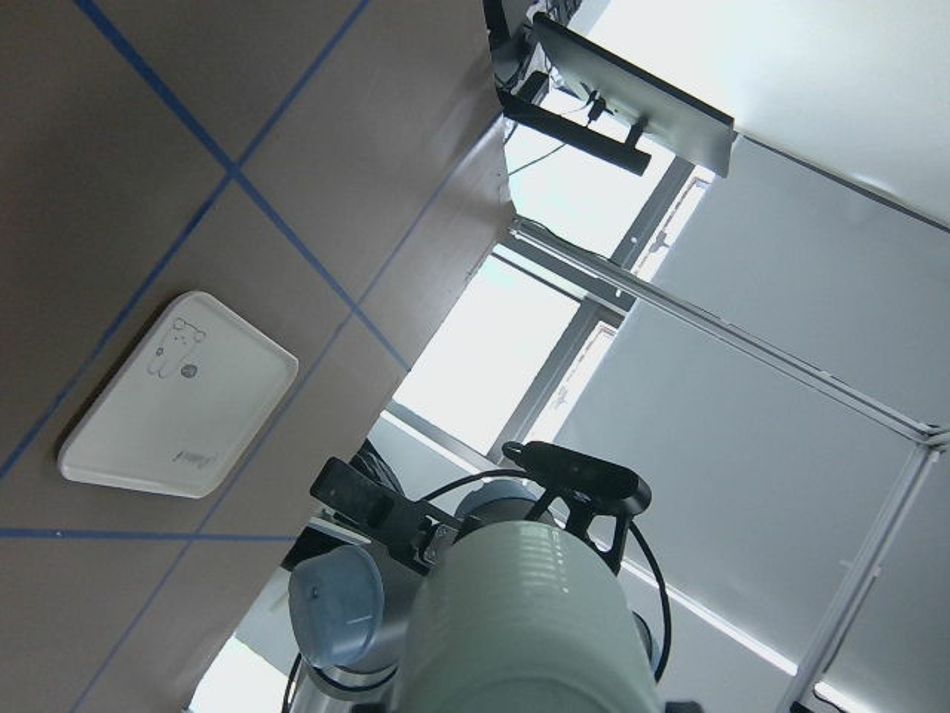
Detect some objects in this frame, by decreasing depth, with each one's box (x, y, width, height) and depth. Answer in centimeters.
computer monitor: [533, 13, 200, 164]; 104.2 cm
white plastic tray: [59, 291, 239, 207]; 78.5 cm

